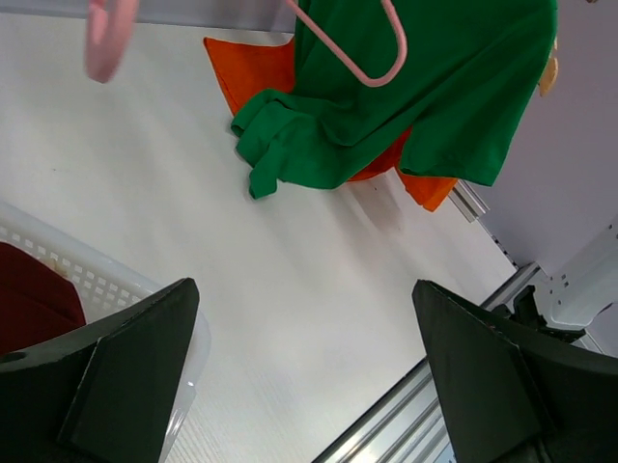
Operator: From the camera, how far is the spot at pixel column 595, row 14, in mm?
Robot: 613 millimeters
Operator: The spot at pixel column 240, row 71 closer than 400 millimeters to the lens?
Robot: no
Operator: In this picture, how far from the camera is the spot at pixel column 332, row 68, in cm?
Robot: 60.0 centimeters
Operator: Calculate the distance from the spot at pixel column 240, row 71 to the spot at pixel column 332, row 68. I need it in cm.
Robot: 17.9 centimeters
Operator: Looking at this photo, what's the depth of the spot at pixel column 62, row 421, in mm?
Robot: 68 millimeters
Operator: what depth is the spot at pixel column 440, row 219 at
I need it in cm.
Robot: 73.5 centimeters
